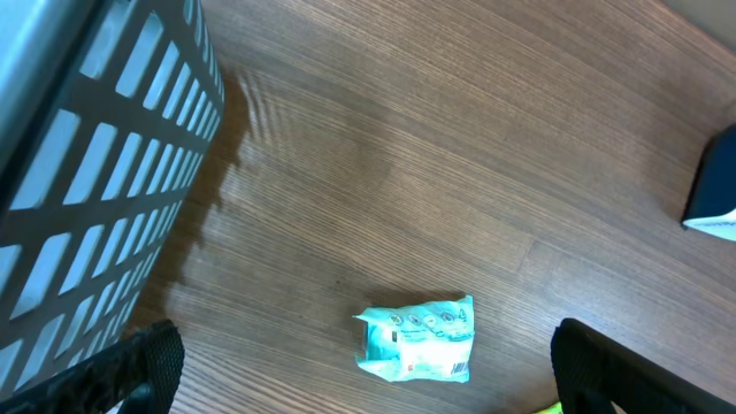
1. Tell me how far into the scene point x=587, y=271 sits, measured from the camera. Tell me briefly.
Measured from the camera, point x=587, y=271 is 38.5 cm away.
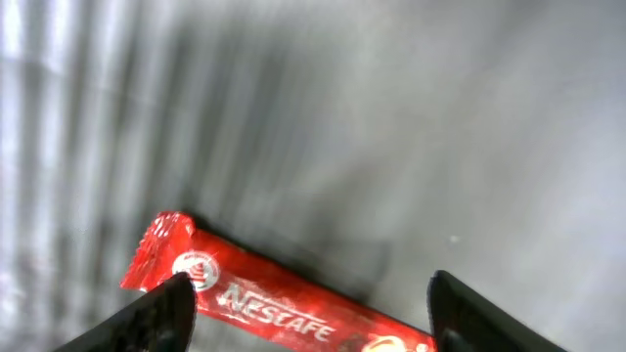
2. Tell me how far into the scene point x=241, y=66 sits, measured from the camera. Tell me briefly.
Measured from the camera, point x=241, y=66 is 9.4 cm away.
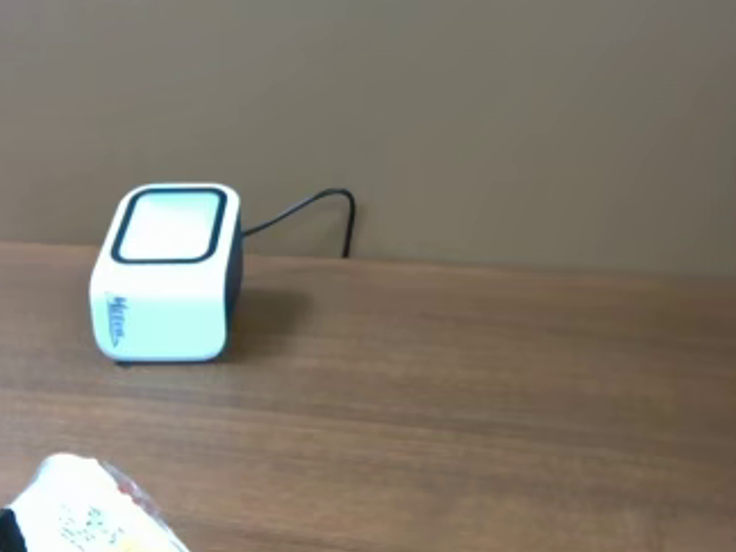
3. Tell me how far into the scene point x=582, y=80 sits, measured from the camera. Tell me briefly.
Measured from the camera, point x=582, y=80 is 55.2 cm away.
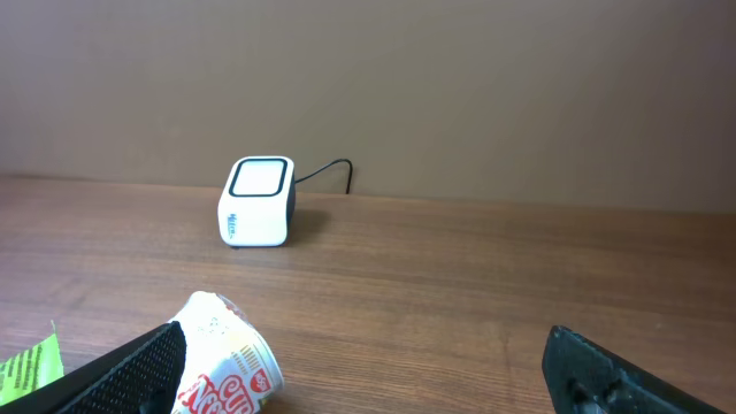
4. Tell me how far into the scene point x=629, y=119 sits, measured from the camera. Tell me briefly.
Measured from the camera, point x=629, y=119 is 52.9 cm away.
